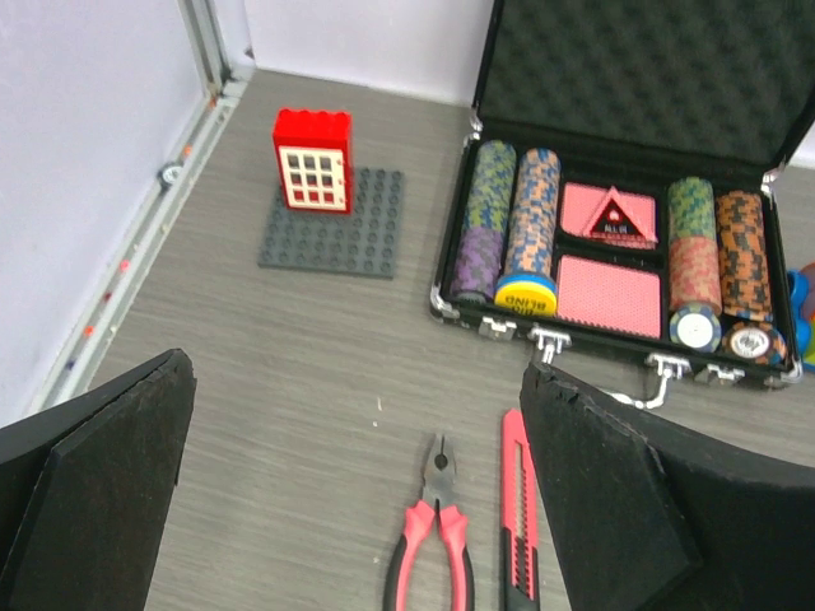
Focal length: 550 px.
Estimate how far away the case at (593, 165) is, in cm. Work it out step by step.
Real span: about 29.8 cm
Edge pixels: (465, 137), (776, 206)
Span in pixels = sqrt((776 - 465)^2 + (206 - 137)^2) = 319 px
Depth = focal length * real span / span in pixels = 550 * 29.8 / 319 = 51.4 cm
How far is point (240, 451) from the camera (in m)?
0.438
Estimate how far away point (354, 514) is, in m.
0.414
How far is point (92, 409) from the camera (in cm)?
10.1
